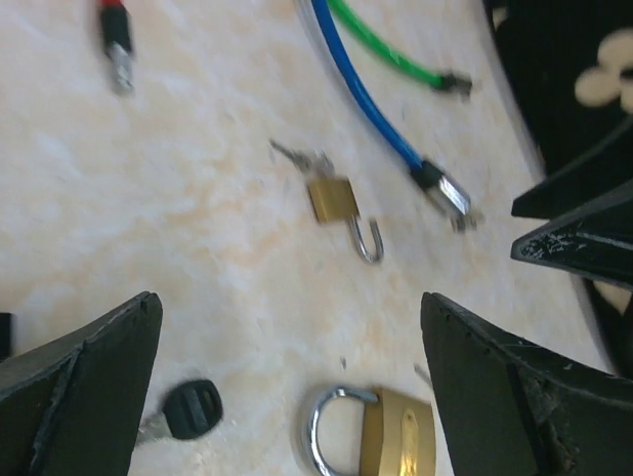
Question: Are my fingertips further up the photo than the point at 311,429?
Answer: yes

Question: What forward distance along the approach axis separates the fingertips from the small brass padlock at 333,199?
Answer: approx. 146 millimeters

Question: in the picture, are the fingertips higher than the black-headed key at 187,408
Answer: yes

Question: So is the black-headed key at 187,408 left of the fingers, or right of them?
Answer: left

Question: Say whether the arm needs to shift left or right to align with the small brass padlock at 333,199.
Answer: right

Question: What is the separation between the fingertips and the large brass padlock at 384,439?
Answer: approx. 157 millimeters

